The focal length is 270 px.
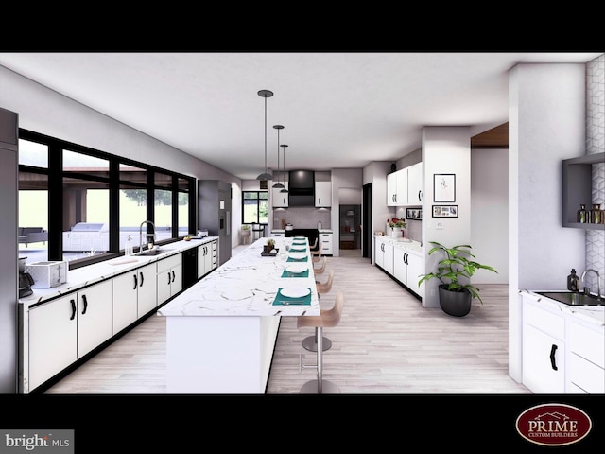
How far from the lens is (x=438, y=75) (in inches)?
101

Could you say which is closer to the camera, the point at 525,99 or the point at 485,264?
the point at 525,99

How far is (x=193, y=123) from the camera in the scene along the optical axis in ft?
13.2

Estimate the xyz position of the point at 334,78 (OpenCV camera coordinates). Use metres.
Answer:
(0.30, -1.42, 2.62)

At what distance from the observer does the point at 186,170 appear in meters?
6.09

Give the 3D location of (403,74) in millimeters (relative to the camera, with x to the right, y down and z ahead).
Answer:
(934, -1417, 2551)

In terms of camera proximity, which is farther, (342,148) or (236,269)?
(342,148)

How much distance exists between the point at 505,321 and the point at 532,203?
6.87 ft

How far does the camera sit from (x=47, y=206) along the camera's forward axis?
294 centimetres

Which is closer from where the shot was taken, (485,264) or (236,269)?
(236,269)

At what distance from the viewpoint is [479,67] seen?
2414 mm

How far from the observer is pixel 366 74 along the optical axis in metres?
2.54

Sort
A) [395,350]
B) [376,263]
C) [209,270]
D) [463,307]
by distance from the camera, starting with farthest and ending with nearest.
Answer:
[376,263] > [209,270] > [463,307] > [395,350]

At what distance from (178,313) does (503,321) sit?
12.9ft

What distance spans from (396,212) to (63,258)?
6568 mm

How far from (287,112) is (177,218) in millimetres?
3679

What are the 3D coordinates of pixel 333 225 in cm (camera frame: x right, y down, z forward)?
(95, -4, 854)

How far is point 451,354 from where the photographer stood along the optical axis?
2754 millimetres

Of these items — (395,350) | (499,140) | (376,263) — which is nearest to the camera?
(395,350)

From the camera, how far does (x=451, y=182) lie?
13.6 feet

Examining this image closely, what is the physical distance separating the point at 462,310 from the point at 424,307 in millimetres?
552

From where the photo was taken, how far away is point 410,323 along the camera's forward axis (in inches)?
140

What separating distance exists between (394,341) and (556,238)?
1.76 metres
